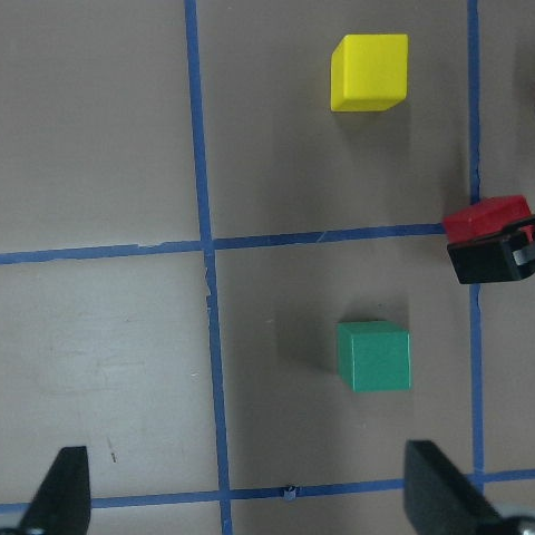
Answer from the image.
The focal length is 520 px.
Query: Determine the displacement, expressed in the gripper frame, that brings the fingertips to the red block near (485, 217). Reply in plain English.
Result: Relative to the jaws and in their own frame, the red block near (485, 217) is 8 inches to the right, 3 inches up and 10 inches forward.
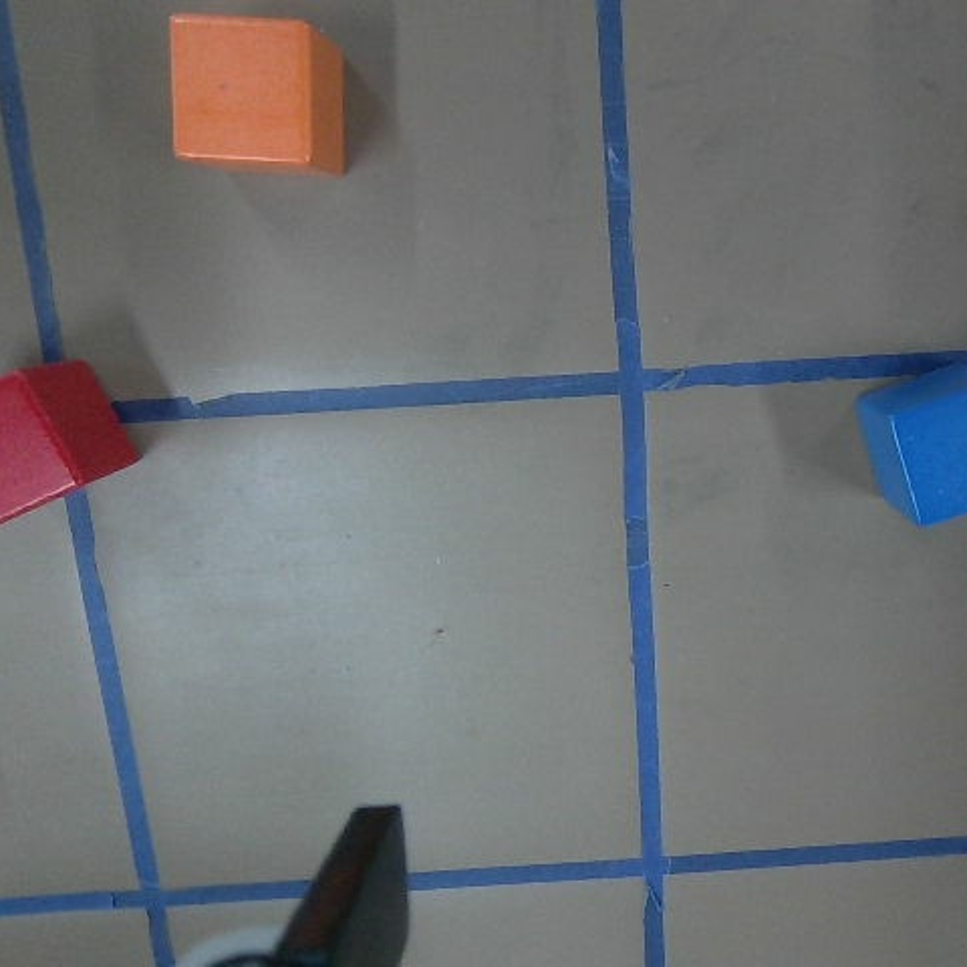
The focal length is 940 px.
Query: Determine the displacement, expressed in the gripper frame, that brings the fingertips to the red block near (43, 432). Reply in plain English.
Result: Relative to the jaws and in their own frame, the red block near (43, 432) is 9 inches to the left, 2 inches up and 8 inches forward.
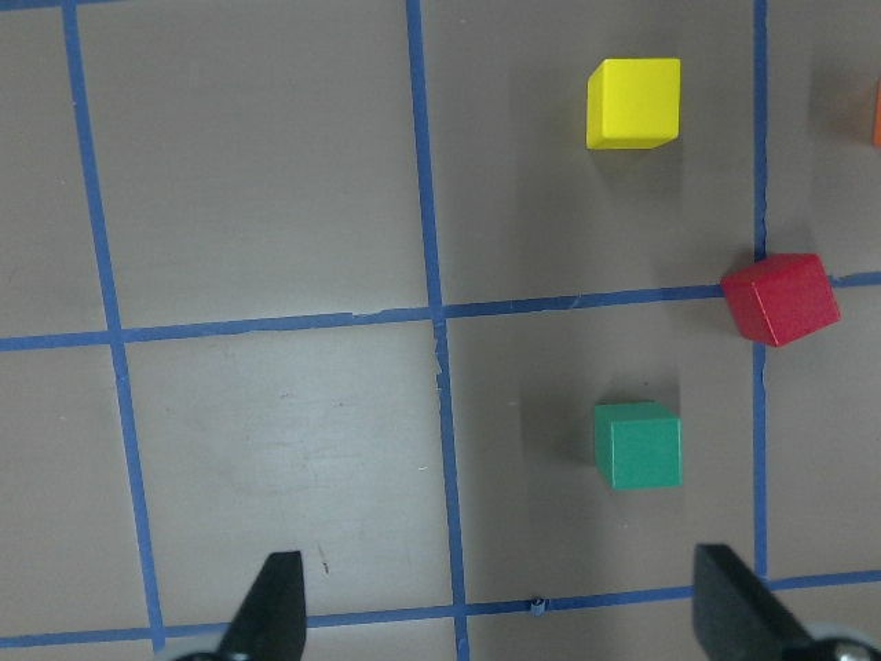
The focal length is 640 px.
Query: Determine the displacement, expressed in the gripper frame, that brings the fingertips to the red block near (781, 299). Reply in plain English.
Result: Relative to the jaws and in their own frame, the red block near (781, 299) is 8 inches to the right, 2 inches up and 11 inches forward.
